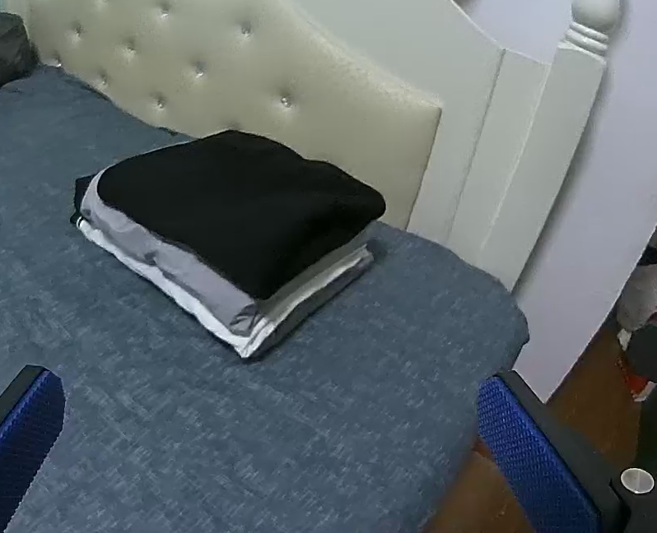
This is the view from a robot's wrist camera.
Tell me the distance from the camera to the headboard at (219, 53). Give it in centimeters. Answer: 82.0
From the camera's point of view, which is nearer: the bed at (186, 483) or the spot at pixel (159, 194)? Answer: bed at (186, 483)
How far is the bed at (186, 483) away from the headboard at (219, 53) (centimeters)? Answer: 69.7
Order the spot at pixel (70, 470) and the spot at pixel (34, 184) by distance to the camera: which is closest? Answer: spot at pixel (70, 470)
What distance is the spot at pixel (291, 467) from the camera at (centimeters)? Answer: 48.0
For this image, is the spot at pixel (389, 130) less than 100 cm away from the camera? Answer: yes
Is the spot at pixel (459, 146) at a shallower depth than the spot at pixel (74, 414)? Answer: no
